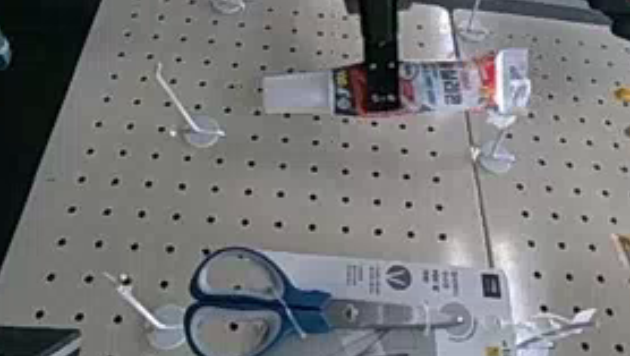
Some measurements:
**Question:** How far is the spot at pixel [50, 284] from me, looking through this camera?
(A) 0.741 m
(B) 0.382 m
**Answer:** B

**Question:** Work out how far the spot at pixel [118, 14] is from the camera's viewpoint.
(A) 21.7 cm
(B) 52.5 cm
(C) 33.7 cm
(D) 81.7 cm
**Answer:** B

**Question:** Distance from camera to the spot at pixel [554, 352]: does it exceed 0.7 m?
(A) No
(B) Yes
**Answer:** A

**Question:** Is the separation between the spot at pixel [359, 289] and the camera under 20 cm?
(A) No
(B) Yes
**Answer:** A

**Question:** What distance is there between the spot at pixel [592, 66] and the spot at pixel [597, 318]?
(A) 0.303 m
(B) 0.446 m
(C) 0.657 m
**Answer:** A

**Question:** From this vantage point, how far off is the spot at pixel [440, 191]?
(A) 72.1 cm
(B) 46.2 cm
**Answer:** B

